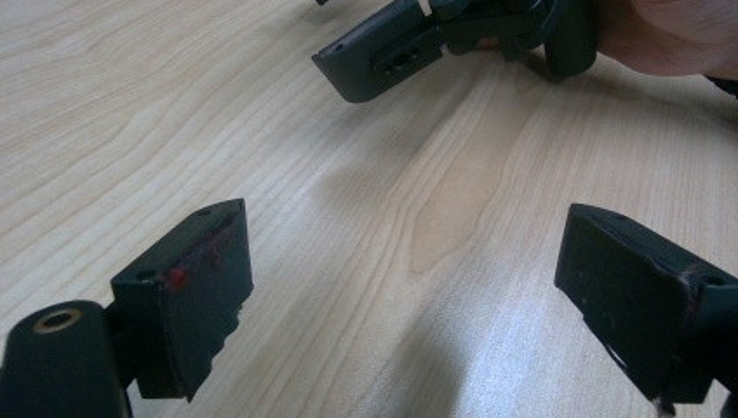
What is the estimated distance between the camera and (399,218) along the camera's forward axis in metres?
0.15

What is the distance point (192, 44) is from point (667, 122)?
0.847 feet

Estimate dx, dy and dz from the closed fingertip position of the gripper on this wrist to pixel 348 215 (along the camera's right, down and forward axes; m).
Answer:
(-0.017, -0.005, 0.032)

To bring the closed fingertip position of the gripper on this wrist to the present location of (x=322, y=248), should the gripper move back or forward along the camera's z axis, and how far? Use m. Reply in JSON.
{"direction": "forward", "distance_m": 0.023}

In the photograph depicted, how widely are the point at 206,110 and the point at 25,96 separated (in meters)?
0.07

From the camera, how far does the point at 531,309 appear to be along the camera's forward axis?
13.5cm

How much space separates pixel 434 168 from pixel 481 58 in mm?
94

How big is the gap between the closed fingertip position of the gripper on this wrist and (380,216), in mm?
35

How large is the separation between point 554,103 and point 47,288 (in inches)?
9.17

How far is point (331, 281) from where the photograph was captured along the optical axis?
0.426ft

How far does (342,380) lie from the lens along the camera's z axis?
0.11 metres

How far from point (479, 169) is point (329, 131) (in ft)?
0.23

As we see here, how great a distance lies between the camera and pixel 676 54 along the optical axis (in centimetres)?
17.3

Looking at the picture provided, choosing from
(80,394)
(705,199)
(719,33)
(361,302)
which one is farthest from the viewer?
(705,199)

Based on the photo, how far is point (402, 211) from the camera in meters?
0.15

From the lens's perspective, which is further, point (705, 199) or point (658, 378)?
point (705, 199)

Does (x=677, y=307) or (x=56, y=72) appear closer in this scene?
(x=677, y=307)

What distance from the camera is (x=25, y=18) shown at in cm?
17.9

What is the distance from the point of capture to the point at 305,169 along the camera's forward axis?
155mm

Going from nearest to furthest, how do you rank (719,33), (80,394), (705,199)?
(80,394)
(719,33)
(705,199)

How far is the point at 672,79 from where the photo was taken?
23.5cm

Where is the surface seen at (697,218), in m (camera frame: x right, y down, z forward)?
(0.150, 0.004, 0.172)

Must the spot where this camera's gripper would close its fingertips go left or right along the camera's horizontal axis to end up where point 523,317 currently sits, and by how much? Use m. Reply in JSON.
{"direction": "right", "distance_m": 0.045}

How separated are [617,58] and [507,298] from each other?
145mm

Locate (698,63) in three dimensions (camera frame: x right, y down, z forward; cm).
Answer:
(15.3, -6.8, 17.4)

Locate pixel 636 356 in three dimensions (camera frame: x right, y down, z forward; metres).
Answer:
(0.051, 0.028, 0.071)

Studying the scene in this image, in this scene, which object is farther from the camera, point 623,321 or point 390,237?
point 390,237
